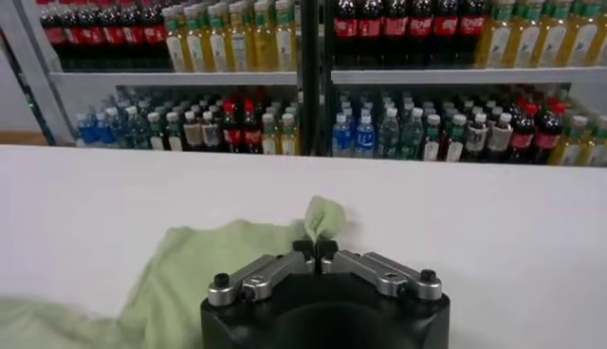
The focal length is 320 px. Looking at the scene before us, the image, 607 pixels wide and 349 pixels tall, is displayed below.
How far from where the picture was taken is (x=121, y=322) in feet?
0.711

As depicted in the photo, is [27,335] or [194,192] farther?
[194,192]

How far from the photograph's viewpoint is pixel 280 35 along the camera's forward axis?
0.955 m

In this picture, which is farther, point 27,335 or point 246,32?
point 246,32

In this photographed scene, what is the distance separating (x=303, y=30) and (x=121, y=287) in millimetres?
801

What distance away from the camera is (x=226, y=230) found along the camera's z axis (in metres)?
0.246

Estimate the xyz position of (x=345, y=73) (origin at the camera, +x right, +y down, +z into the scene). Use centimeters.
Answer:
(11.6, -31.5, 94.4)

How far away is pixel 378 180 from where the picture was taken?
30.0cm

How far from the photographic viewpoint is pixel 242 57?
3.281ft

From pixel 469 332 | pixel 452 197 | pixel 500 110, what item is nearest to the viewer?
pixel 469 332

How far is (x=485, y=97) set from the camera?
112.0 centimetres

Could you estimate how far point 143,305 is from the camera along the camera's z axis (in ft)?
0.737

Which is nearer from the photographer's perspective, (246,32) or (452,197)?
(452,197)

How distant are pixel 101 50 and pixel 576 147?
1568 mm

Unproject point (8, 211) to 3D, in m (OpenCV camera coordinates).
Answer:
(-0.267, 0.029, 0.279)

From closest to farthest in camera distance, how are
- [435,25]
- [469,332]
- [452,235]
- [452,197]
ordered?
[469,332] < [452,235] < [452,197] < [435,25]

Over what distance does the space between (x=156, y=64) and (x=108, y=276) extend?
1.030 m

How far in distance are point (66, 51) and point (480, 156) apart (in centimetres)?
144.8

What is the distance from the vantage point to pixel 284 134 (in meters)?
1.103

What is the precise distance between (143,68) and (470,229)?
1148 mm

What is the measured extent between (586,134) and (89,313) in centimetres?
126.0

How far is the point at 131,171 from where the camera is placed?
33.2cm

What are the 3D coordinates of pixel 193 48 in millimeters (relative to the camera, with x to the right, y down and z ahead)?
(-365, -416, 1007)
